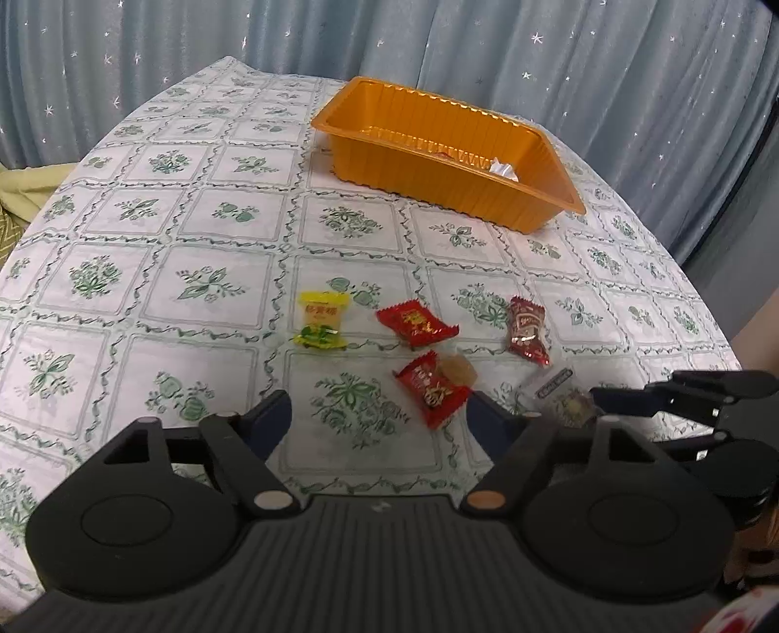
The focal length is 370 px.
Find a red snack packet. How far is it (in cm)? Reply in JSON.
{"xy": [439, 399], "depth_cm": 20.0}
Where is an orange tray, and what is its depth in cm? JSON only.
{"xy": [390, 146], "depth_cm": 28.9}
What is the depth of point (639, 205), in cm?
105.7
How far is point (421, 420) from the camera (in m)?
0.199
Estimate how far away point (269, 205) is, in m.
0.304
